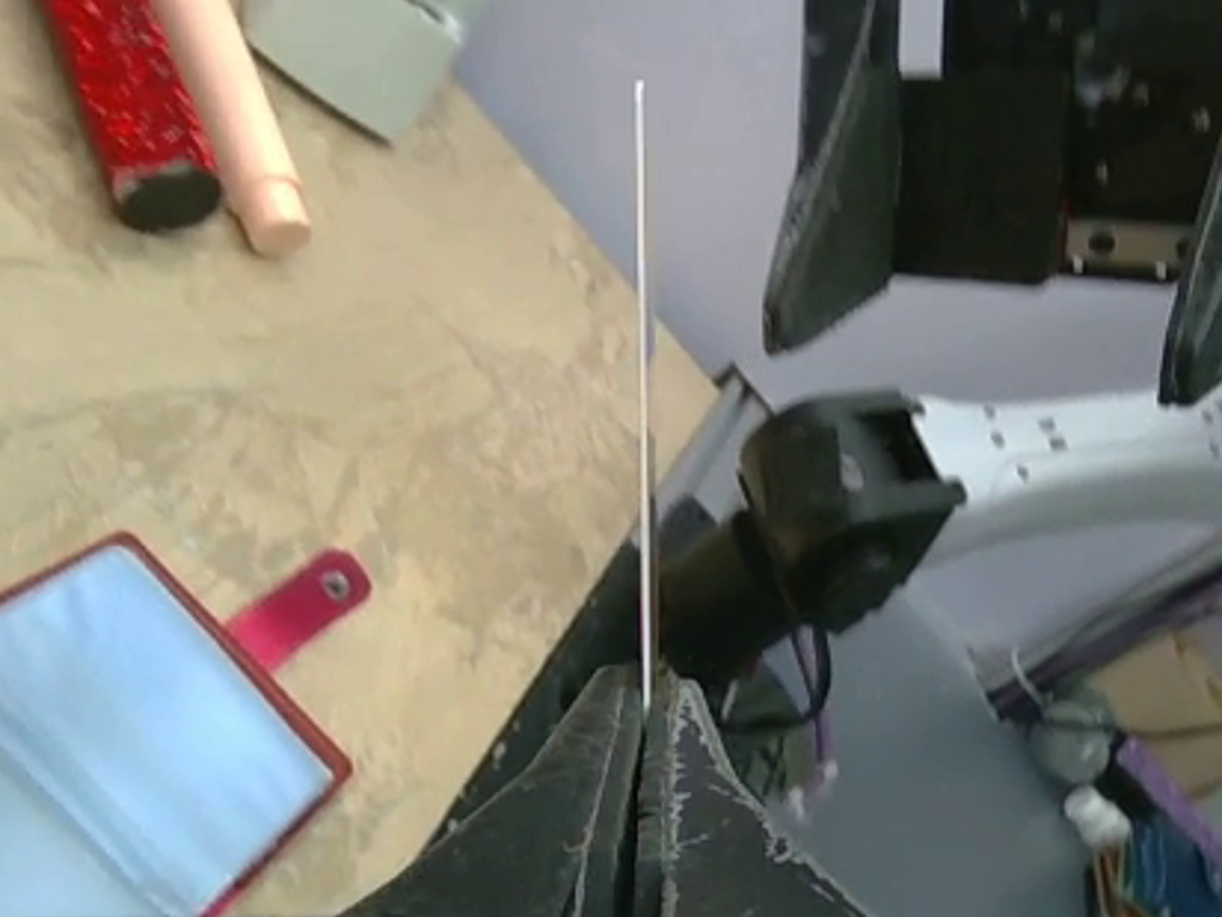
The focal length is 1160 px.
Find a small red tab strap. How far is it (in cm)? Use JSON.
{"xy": [298, 609], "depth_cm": 37.0}
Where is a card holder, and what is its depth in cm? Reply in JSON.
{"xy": [75, 758], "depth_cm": 29.2}
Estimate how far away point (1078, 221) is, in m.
0.27
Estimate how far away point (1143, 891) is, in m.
0.71
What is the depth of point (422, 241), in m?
0.59
